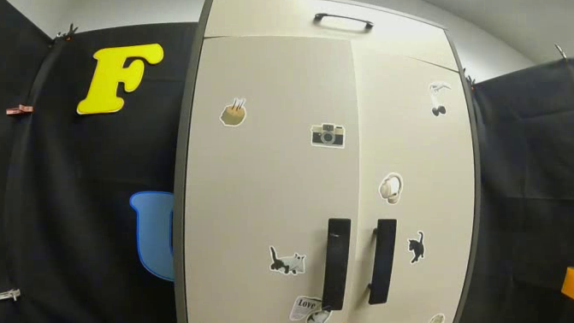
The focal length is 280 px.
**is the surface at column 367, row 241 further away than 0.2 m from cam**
yes

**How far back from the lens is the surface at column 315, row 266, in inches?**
15.0 in

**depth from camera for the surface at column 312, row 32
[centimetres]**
46.3 cm

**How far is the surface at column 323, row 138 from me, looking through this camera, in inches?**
16.5 in

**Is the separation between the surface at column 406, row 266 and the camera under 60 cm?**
yes

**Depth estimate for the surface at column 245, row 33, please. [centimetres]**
44.8 cm

